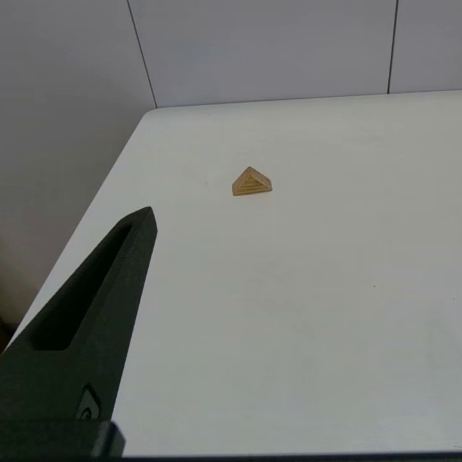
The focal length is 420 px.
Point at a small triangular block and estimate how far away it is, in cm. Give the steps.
Pixel: (251, 183)
Edge pixels: (233, 182), (267, 178)
Apparent span = √((267 - 233)² + (182 - 178)²) = 34 px
Real span ≈ 4.2 cm
Depth = focal length · real span / apparent span = 420 · 4.2 / 34 = 51.9 cm
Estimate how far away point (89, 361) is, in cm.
7.4
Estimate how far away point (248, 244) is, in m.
0.436
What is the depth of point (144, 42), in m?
0.647
